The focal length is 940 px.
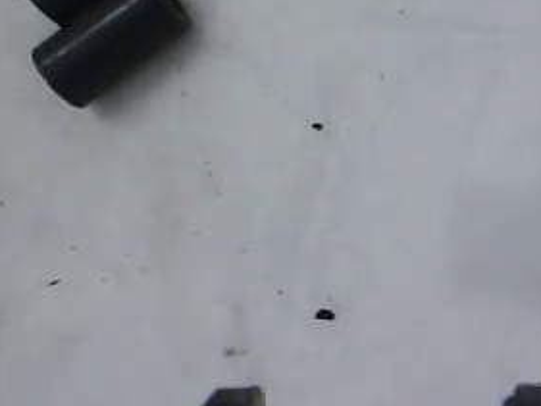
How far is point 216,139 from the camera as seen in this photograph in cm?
22.9

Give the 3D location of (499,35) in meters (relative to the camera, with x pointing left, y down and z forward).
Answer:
(-0.053, -0.039, 0.213)

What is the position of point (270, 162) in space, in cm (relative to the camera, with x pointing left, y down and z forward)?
(0.0, -1.0, 22.5)

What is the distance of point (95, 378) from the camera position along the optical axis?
0.766 ft

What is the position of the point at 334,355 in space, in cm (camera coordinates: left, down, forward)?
(-1.5, 3.5, 22.0)

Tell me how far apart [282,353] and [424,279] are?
0.038 m

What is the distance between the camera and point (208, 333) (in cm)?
22.7

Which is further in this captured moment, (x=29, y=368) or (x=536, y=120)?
(x=29, y=368)

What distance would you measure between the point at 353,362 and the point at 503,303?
0.037m

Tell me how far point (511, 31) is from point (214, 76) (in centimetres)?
7.2

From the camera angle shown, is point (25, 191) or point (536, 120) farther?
point (25, 191)

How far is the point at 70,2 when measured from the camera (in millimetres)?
226

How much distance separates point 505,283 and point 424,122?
0.137ft

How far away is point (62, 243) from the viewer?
237 mm

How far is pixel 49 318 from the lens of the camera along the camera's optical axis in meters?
0.237

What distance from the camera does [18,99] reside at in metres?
0.241

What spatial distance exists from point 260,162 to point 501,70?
0.200ft

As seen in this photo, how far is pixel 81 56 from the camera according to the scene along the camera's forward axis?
222 mm

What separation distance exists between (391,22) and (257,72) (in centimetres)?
3.5

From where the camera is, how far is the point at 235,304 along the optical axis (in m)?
0.226
